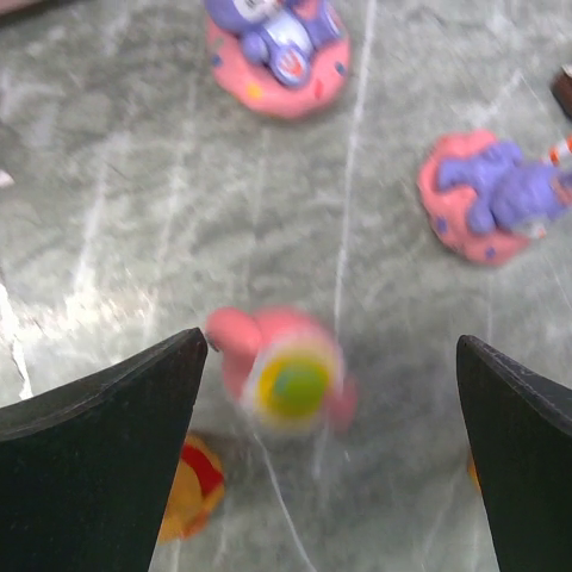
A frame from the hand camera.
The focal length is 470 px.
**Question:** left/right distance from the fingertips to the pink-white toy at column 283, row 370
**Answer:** 1.3 cm left or so.

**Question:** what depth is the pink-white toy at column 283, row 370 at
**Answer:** Close to 14.0 cm.

